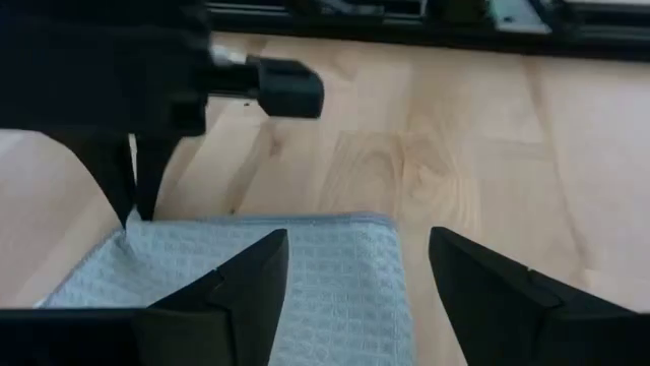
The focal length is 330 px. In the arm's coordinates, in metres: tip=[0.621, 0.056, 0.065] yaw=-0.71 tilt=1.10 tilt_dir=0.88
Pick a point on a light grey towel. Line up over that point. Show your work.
Light grey towel: at (346, 323)
Where the gripper would land: (354, 312)
Gap right in the picture: about -0.004 m
Gap up in the picture: about -0.005 m
Picture right, in the arm's axes = (cos(yaw), sin(yaw)) = (cos(-0.71), sin(-0.71)) = (0.758, -0.652)
Picture up, in the arm's axes = (-sin(yaw), cos(yaw)) = (0.652, 0.758)
Move = gap right * picture right + gap up * picture up = -0.004 * (0.758, -0.652) + (-0.005) * (0.652, 0.758) = (-0.006, -0.001) m
Target = tip + move = (0.621, 0.056) + (-0.006, -0.001) = (0.615, 0.055) m
Length of the move = sqrt((-0.006)^2 + (-0.001)^2) = 0.006 m
Lined up already (within 0.02 m)? 0.006 < 0.02, so yes
